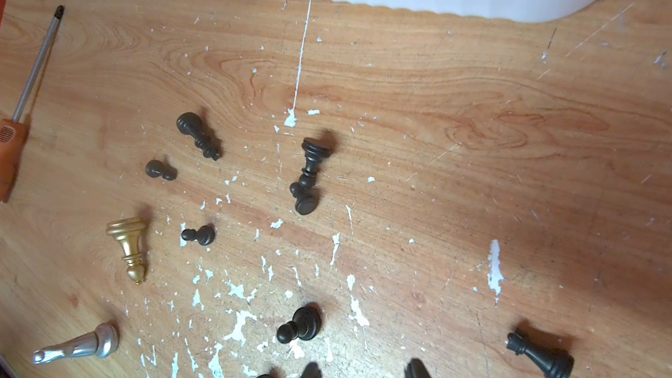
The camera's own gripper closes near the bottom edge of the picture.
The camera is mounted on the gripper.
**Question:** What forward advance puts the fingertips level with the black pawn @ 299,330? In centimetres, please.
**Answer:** 8.0 cm.

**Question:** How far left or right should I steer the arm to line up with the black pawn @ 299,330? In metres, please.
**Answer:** 0.044 m left.

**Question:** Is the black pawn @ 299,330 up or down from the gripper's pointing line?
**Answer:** Down.

